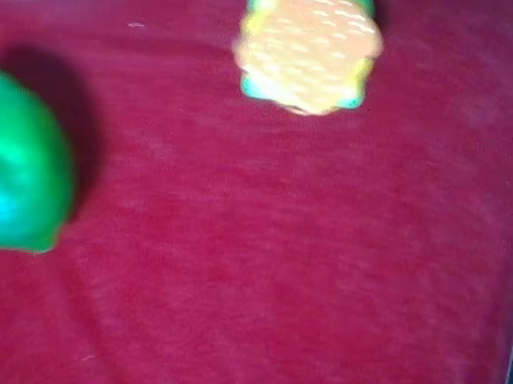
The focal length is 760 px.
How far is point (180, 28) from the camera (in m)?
0.36
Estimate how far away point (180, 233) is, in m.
0.38
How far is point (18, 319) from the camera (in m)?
0.39
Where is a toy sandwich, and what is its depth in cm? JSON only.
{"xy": [307, 46], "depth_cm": 33.8}
